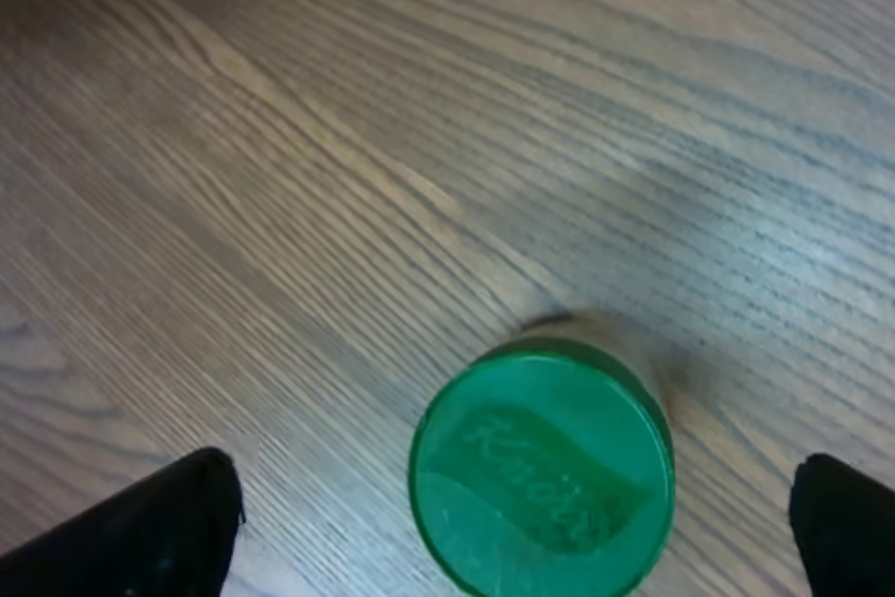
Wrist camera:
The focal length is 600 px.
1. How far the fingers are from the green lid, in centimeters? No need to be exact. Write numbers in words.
Five centimetres
